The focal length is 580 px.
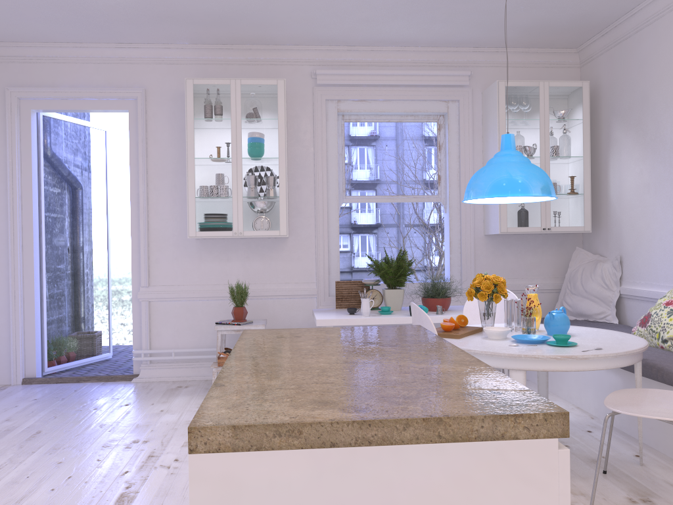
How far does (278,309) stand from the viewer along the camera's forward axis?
17.1ft

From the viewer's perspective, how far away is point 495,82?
500 centimetres

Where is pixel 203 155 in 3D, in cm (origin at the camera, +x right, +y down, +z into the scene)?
(-109, -79, 477)

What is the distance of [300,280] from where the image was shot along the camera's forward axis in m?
5.24

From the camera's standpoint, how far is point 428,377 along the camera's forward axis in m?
1.30

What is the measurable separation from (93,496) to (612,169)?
450 cm

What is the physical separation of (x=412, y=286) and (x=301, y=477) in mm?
4444

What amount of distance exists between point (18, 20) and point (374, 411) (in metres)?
4.76

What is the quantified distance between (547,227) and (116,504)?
3.92 meters

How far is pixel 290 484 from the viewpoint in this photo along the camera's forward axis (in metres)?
0.98

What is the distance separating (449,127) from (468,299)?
2.44 m

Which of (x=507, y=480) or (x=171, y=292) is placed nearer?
(x=507, y=480)

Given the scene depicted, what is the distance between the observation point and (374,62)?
17.3 feet

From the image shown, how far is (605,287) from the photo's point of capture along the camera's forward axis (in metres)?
4.89

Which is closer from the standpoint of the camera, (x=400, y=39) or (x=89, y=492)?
(x=89, y=492)

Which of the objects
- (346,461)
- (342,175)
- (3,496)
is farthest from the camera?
(342,175)

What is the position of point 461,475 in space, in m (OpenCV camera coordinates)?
(0.21, 0.38, 1.00)

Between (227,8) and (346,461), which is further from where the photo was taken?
(227,8)

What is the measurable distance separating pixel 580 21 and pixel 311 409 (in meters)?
4.68

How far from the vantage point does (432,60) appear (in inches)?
209

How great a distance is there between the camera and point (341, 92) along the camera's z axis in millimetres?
5250

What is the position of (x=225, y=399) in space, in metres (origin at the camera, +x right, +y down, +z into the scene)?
(-0.22, 0.29, 1.14)

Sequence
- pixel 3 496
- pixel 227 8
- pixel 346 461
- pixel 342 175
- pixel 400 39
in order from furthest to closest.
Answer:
pixel 342 175 → pixel 400 39 → pixel 227 8 → pixel 3 496 → pixel 346 461
